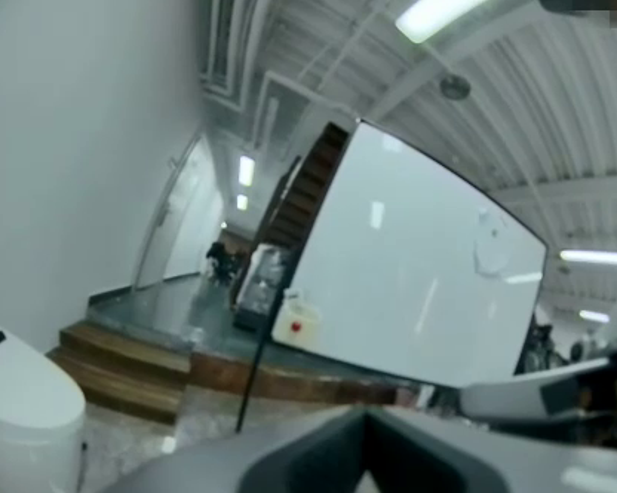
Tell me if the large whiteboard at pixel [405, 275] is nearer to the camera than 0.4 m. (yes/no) No
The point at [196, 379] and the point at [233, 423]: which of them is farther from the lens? The point at [196, 379]
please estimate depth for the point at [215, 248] 6.32 m
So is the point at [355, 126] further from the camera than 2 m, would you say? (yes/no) No
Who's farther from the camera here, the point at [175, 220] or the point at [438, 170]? The point at [175, 220]
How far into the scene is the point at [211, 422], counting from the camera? 1.23 m
